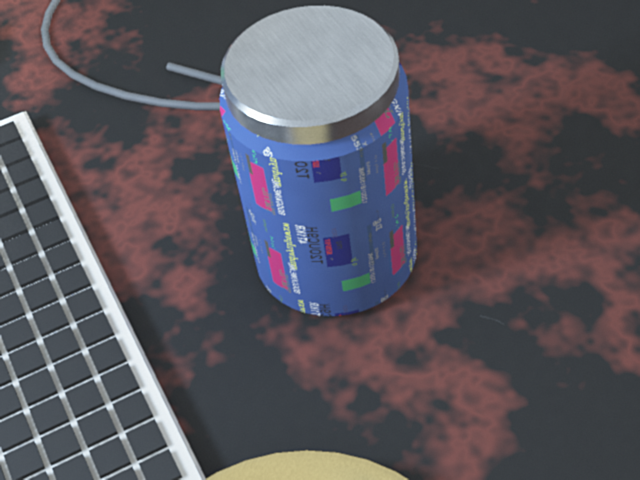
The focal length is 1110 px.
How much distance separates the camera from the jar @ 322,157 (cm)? 49.6
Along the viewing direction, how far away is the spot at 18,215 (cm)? 64.3
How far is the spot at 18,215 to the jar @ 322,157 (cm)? 23.0
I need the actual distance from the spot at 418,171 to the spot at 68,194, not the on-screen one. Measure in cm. 21.2
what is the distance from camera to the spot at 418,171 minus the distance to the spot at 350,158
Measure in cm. 15.6
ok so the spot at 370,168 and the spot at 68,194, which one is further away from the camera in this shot spot at 68,194
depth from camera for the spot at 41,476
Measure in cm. 53.2
